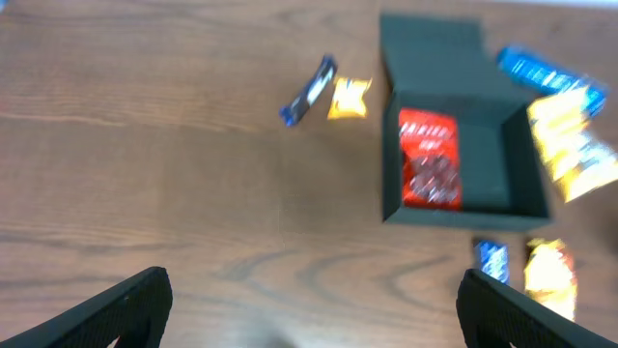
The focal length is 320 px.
(1) Does the red bag at 428,129 lie within 800 mm of the gripper's fingertips in a direct line? True or false?
Solution: True.
(2) Which way must the dark blue snack packet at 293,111 move, left or right in the image, to line up with the gripper?
Solution: right
(3) Will the fingertips go beyond the dark blue snack packet if the gripper is pushed forward 700 mm? True or false?
Solution: True.
